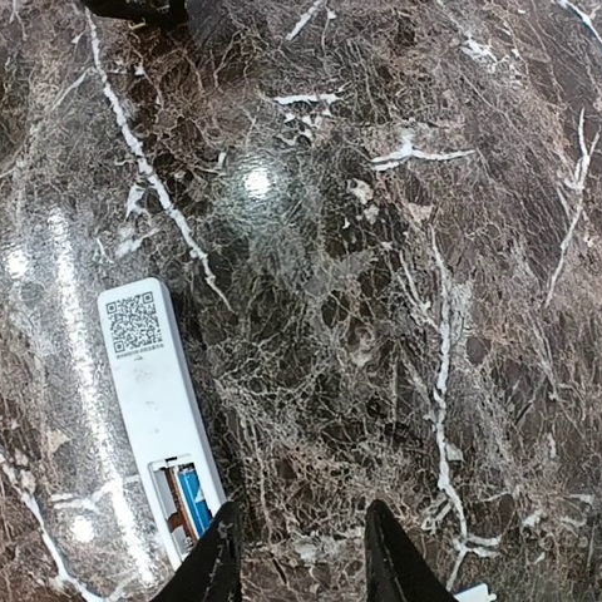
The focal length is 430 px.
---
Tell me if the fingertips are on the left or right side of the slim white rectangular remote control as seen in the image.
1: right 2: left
1
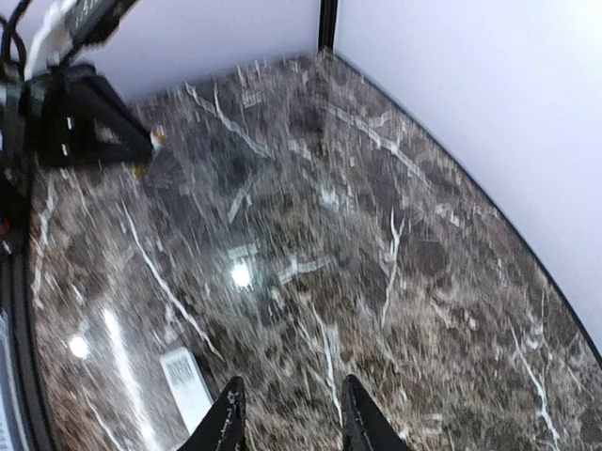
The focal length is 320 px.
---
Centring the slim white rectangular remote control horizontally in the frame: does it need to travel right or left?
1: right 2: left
1
